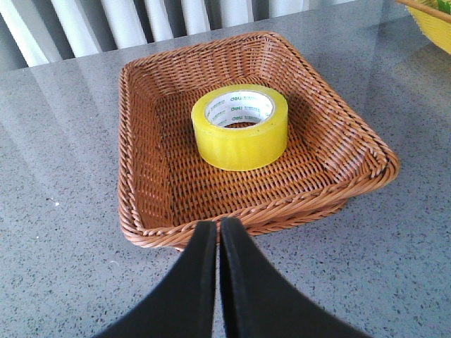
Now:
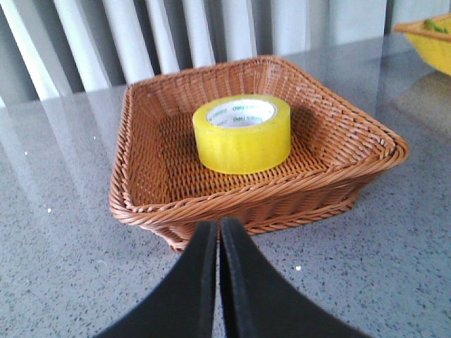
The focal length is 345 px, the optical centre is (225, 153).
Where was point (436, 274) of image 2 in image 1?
[412, 281]
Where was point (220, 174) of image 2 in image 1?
[219, 170]
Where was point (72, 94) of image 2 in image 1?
[62, 61]
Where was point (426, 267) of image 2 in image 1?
[404, 273]
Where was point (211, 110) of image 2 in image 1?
[209, 104]
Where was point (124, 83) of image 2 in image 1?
[115, 49]
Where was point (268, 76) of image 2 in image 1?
[265, 54]
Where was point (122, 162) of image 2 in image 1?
[127, 171]
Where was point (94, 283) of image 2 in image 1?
[109, 284]
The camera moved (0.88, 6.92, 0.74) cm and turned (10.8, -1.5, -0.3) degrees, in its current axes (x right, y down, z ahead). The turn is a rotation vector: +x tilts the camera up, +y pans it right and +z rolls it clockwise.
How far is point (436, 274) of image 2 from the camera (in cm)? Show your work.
In image 1: (412, 281)
Lens distortion: small
Corrected for the turn = (412, 281) rotated by (-10.8, 1.5, 0.3) degrees = (442, 366)
Disparity in y = 366 − 274 = 92 px
Pixels from centre = 366 − 153 = 213 px
Depth = (focal length × move down − pixels from centre × move ahead) ÷ disparity = (345 × 6.92 − 213 × 0.74) ÷ 92 = (2387.4 − 157.62) ÷ 92 = 2229.78 ÷ 92 = 24.2 cm
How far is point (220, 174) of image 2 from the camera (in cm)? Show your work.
In image 1: (219, 170)
Lens distortion: small
Corrected for the turn = (219, 170) rotated by (-10.8, 1.5, 0.3) degrees = (228, 237)
Disparity in y = 237 − 174 = 63 px
Pixels from centre = 237 − 153 = 84 px
Depth = (focal length × move down − pixels from centre × move ahead) ÷ disparity = (345 × 6.92 − 84 × 0.74) ÷ 63 = (2387.4 − 62.16) ÷ 63 = 2325.24 ÷ 63 = 36.9 cm
